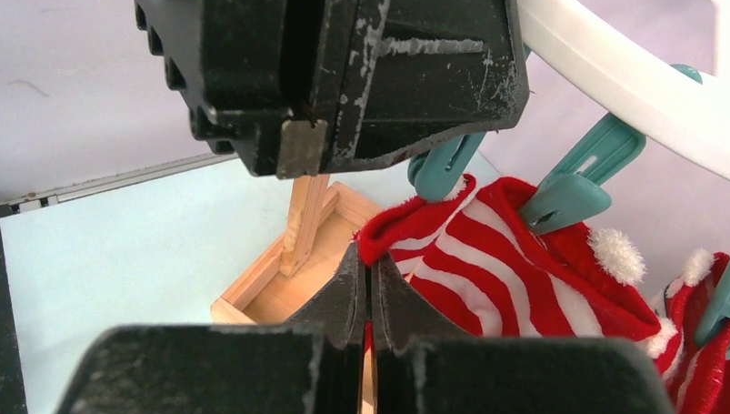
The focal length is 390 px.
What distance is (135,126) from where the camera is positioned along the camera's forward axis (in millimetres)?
552

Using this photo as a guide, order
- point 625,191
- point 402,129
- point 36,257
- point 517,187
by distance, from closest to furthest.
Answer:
point 402,129 → point 517,187 → point 36,257 → point 625,191

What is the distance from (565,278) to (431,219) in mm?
50

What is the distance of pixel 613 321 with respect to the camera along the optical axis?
0.422ft

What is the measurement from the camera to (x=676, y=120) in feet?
0.320

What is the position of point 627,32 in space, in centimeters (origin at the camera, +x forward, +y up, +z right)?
(47.0, 21.5, 32.3)

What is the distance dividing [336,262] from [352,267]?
413 millimetres

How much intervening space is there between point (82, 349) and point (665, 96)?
1.675 feet

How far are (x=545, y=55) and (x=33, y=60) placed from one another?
1.764 ft

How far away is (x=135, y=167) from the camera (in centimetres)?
60.1

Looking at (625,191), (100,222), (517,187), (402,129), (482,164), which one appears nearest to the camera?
(402,129)

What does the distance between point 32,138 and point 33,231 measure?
0.119 meters

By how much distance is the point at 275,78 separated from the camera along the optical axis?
52mm

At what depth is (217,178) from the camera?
1.878 feet

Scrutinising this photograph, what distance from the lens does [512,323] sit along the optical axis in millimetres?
158

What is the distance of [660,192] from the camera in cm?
49.9

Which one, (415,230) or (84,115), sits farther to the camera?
(84,115)

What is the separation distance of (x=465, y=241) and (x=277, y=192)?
0.459m

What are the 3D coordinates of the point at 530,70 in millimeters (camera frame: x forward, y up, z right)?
(595, 210, 255)

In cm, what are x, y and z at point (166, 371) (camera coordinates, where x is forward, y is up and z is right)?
(3.1, -1.3, -1.6)

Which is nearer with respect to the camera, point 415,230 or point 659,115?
point 659,115

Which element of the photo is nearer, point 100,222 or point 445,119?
point 445,119

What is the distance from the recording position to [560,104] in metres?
0.572
